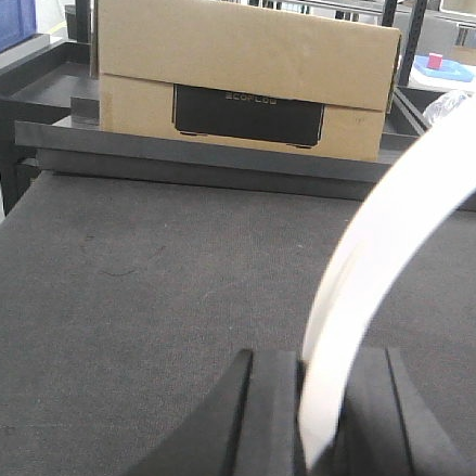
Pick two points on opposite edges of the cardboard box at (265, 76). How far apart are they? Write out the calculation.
Real size: about 45.1 cm
Edges: (100, 57), (390, 92)
Apparent size = sqrt((390 - 100)^2 + (92 - 57)^2) = 292 px
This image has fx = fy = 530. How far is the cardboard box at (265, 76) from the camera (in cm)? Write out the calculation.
Distance from the camera = focal length * real size / apparent size = 530 * 45.1 / 292 = 81.9 cm
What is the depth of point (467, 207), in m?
0.97
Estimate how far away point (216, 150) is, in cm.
86.2
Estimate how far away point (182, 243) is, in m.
0.74
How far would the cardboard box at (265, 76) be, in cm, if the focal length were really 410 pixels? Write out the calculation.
Distance from the camera = focal length * real size / apparent size = 410 * 45.1 / 292 = 63.3 cm
